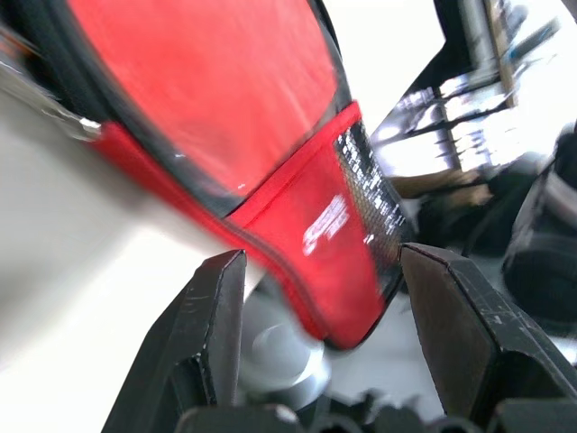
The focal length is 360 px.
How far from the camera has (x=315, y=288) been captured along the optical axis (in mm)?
200

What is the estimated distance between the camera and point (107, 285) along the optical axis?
13.6 centimetres

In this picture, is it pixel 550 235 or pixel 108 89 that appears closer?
pixel 108 89

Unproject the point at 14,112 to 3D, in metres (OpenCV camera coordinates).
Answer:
(-0.089, -0.035, 0.115)

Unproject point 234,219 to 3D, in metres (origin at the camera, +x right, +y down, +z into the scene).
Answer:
(-0.024, 0.001, 0.163)

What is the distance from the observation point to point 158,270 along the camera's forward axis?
0.501 feet

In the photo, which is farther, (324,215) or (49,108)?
(324,215)

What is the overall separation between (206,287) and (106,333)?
85 mm

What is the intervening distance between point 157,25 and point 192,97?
31 millimetres

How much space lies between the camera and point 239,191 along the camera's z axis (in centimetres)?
16.7

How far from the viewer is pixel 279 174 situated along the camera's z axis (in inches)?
7.21

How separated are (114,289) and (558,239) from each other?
0.25 m

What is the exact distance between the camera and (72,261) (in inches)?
5.02

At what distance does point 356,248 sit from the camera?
0.23 metres

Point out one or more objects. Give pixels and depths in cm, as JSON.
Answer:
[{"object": "case", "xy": [226, 118], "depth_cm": 16.8}]

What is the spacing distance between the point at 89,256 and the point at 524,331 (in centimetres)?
13.6

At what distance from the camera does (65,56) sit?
114 mm

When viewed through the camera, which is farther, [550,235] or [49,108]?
[550,235]
